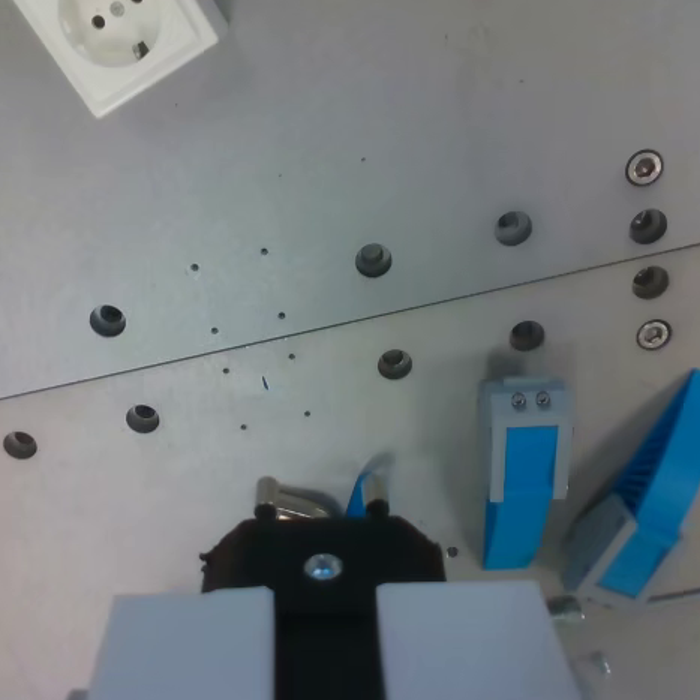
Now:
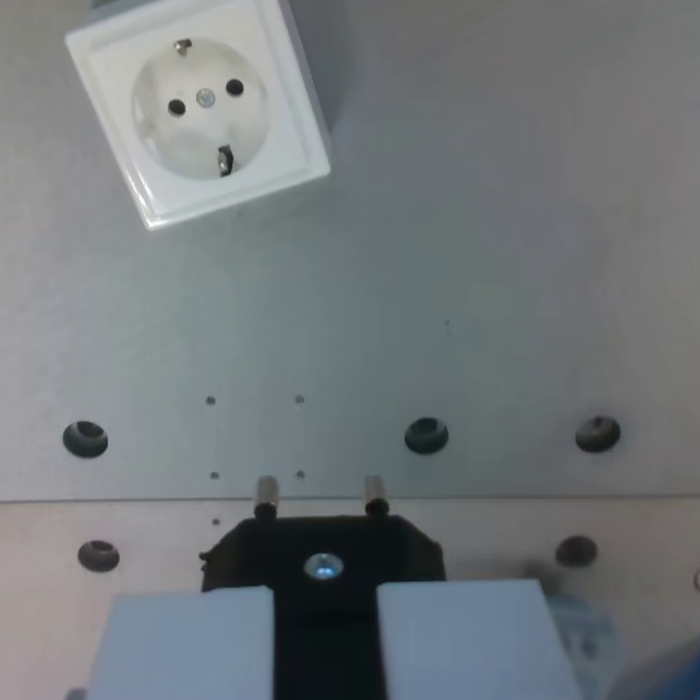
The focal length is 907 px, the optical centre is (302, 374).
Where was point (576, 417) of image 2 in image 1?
[490, 218]
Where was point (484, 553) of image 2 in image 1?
[450, 354]
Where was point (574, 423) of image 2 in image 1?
[490, 223]
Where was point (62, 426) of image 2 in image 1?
[86, 313]
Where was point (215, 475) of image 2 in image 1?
[215, 330]
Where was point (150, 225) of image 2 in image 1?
[97, 115]
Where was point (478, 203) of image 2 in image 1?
[358, 52]
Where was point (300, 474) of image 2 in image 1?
[281, 315]
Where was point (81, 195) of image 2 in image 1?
[55, 119]
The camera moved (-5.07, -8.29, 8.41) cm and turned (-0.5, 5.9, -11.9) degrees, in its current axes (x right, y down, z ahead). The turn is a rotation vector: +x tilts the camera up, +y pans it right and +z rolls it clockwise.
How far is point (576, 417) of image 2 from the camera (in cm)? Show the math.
Same point in image 1: (490, 218)
Lens distortion: small
Corrected for the turn = (490, 218) rotated by (0.5, -5.9, 11.9) degrees = (423, 245)
Parallax in y = 245 − 417 = -172 px
Pixels from centre = 245 − 374 = -129 px
Depth = (focal length × move down − pixels from centre × move ahead) ÷ parallax = (907 × (-8.29) − (-129) × 8.41) ÷ (-172) = (-7519.03 − (-1084.89)) ÷ (-172) = -6434.14 ÷ (-172) = 37.4 cm
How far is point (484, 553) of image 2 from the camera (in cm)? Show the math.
Same point in image 1: (450, 354)
Lens distortion: small
Corrected for the turn = (450, 354) rotated by (0.5, -5.9, 11.9) degrees = (358, 367)
Parallax in y = 367 − 553 = -186 px
Pixels from centre = 367 − 374 = -7 px
Depth = (focal length × move down − pixels from centre × move ahead) ÷ parallax = (907 × (-8.29) − (-7) × 8.41) ÷ (-186) = (-7519.03 − (-58.87)) ÷ (-186) = -7460.16 ÷ (-186) = 40.1 cm
